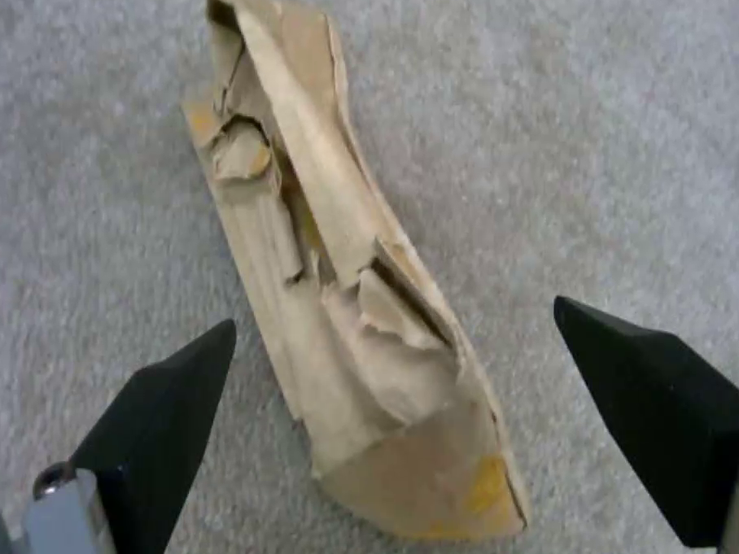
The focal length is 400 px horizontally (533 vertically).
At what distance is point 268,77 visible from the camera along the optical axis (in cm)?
11.9

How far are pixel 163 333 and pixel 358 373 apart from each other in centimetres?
7.9

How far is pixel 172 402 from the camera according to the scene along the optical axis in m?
0.087

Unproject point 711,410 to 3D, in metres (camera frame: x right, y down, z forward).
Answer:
(0.064, 0.019, 0.076)

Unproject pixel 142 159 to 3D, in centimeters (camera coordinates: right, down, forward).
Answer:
(-9.5, -3.7, 16.5)

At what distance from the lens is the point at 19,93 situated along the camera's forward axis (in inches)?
6.25

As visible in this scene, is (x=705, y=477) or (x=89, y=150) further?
(x=89, y=150)

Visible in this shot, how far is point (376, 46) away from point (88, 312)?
17.1cm

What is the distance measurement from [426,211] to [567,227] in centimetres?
8.6

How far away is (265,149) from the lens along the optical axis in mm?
147

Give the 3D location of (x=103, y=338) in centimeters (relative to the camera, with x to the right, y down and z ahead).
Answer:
(-9.4, 1.6, 14.0)

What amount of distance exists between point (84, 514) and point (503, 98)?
24.4 cm

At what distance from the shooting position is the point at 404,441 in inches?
4.51

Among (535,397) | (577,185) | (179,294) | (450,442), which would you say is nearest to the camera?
(450,442)

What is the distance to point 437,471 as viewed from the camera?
0.385 feet

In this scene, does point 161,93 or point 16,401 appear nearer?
point 16,401

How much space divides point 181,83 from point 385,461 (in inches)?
6.06

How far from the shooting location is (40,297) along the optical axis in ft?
0.455

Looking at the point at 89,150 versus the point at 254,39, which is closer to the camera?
the point at 254,39

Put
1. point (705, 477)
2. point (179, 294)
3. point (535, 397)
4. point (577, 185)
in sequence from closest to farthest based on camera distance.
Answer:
point (705, 477), point (179, 294), point (535, 397), point (577, 185)

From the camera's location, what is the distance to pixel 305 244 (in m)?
0.141

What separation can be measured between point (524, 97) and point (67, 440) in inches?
10.21

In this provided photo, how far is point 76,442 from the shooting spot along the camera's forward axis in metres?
0.129
